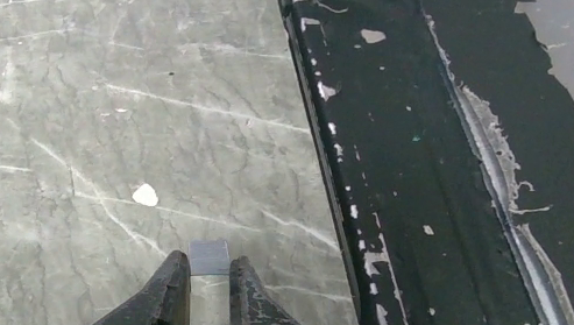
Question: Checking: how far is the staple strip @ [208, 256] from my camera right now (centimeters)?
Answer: 18.6

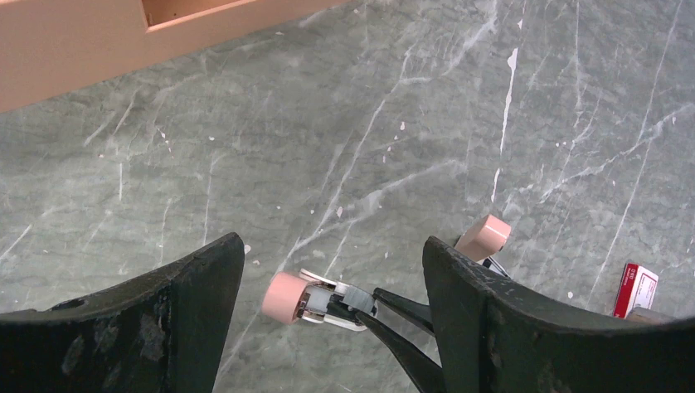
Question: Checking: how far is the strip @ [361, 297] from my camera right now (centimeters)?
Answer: 23.7

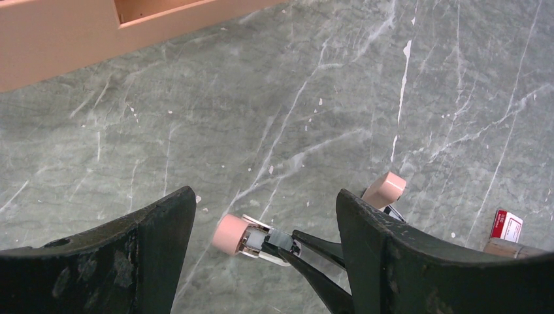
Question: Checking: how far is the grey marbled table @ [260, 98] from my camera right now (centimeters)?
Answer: 24.9

